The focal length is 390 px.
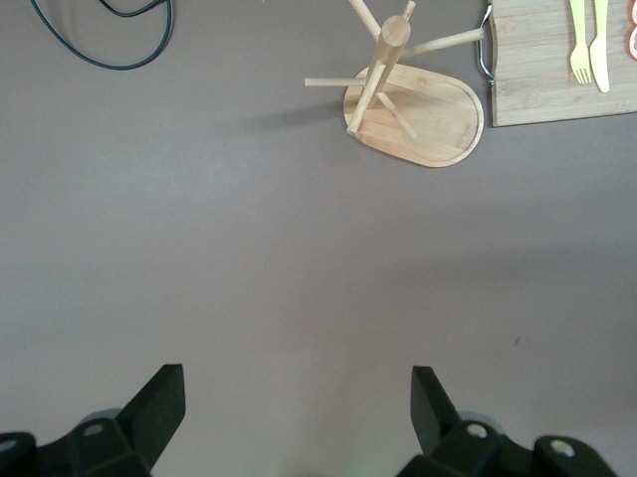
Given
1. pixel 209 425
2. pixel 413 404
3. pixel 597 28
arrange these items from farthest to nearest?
pixel 209 425 > pixel 597 28 > pixel 413 404

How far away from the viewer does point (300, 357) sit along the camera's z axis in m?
0.668

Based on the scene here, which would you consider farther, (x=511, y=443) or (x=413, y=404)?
(x=413, y=404)

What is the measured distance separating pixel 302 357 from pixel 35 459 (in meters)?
0.588

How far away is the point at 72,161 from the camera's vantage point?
2.055 feet

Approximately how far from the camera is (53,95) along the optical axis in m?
0.611

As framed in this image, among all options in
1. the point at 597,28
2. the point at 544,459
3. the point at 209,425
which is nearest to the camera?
the point at 544,459

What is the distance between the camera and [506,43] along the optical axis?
565 millimetres

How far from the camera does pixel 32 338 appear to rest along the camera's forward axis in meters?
0.676

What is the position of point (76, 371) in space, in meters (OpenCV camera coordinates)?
(-0.440, 0.230, 0.684)

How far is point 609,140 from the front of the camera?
0.598 m

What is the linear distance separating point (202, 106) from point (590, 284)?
2.284 ft

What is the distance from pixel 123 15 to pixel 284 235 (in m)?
0.419

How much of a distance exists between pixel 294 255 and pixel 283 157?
16.1 cm

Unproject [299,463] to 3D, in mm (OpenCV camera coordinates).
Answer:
(-41, 405, 702)

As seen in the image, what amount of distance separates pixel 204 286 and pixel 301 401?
0.265 metres

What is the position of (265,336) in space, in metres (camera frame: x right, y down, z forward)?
(-0.097, 0.161, 0.664)

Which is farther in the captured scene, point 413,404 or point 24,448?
point 413,404

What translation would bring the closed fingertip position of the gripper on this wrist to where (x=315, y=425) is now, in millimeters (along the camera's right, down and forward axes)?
(-2, 266, 524)

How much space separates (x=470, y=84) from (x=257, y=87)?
330mm

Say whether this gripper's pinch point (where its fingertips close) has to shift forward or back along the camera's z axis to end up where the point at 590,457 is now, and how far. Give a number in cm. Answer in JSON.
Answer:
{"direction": "back", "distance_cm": 7.1}

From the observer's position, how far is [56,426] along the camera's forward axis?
70.3cm

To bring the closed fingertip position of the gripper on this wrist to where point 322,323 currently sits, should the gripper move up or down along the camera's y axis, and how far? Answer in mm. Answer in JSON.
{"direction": "down", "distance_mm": 75}

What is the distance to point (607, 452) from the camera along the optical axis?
68.0 cm

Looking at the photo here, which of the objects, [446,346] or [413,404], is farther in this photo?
[446,346]

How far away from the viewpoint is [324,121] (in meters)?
0.607

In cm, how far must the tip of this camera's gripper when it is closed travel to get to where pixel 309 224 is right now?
47.7
